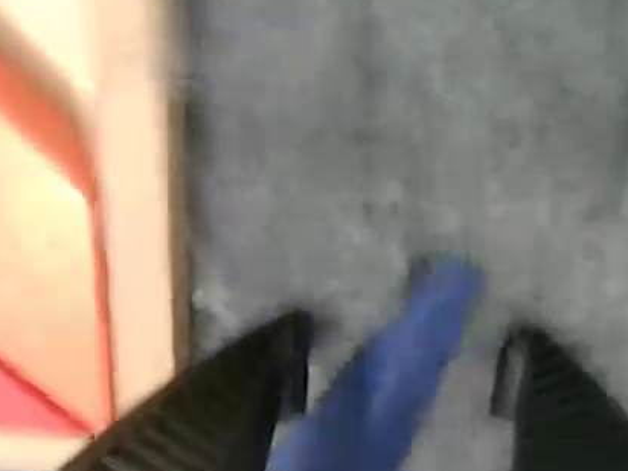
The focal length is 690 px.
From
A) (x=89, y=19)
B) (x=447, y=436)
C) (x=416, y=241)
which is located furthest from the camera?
(x=447, y=436)

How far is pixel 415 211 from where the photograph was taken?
0.344 ft

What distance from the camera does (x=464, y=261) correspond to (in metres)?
0.109

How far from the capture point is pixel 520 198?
0.102m

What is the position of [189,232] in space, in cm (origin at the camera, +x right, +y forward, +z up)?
(-2.0, 11.0, 0.1)

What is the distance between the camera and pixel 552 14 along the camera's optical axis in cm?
8.7

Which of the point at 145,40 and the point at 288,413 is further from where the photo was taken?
the point at 288,413

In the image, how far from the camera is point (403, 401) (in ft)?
0.347

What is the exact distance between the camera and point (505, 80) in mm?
93

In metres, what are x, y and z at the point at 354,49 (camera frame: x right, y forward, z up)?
(0.005, 0.092, 0.025)

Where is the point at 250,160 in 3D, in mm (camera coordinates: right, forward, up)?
(-9, 102, 11)

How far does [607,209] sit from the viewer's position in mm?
102

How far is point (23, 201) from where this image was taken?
0.096m

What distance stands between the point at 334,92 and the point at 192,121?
0.021 metres

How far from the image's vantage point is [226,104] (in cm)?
9.8

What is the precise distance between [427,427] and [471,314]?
0.029m

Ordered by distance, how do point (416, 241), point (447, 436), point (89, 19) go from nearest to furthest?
1. point (89, 19)
2. point (416, 241)
3. point (447, 436)

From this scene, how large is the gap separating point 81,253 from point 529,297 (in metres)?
0.070

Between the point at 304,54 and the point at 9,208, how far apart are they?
4.6 cm

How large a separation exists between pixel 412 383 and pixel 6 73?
7.2 cm

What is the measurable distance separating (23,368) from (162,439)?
0.118 ft

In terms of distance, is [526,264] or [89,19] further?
[526,264]
